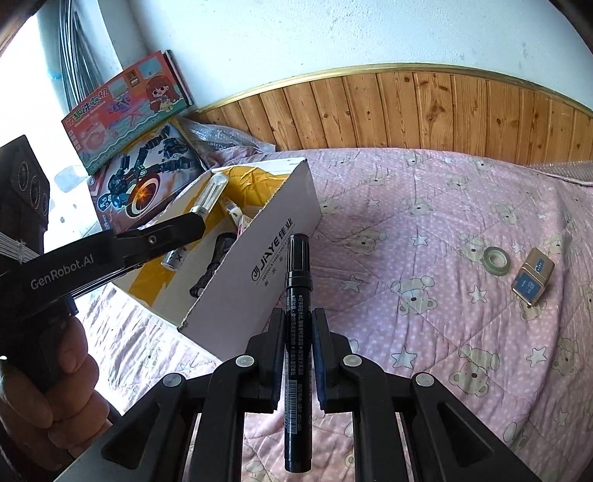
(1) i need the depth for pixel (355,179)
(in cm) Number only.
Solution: 50.0
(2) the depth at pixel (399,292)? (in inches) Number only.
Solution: 11.0
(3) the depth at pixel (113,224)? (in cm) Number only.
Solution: 63.8
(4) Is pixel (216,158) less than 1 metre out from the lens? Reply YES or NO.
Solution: YES.
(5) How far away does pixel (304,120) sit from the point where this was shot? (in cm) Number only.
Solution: 64.4
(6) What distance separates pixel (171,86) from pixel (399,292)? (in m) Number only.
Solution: 0.985
